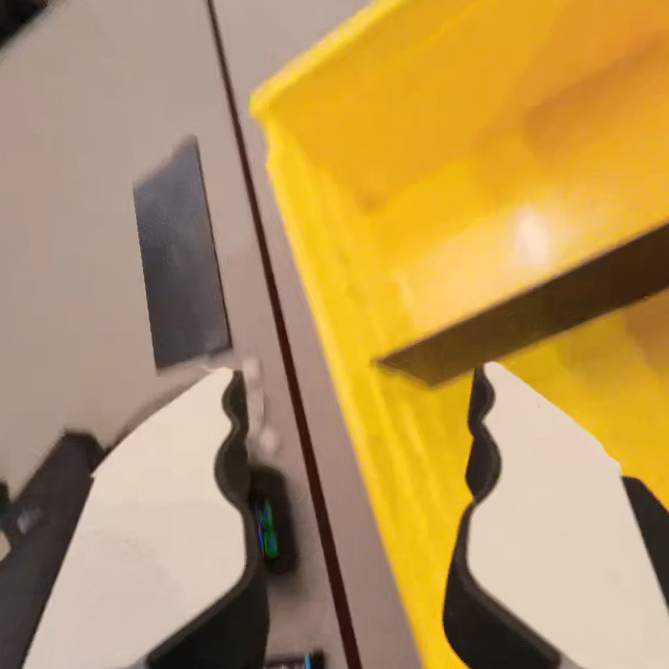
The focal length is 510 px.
which farther pixel (643, 583) or pixel (304, 501) = pixel (304, 501)
real distance pixel (643, 583) to pixel (304, 501) = 273 millimeters
pixel (450, 4) camera range = 253 millimeters
camera depth of pixel (502, 629) = 60 millimeters
sensor-to-pixel (129, 160) distance = 498 millimeters
pixel (365, 222) depth (from camera) = 337 millimeters
camera-to-pixel (468, 539) distance = 73 millimeters
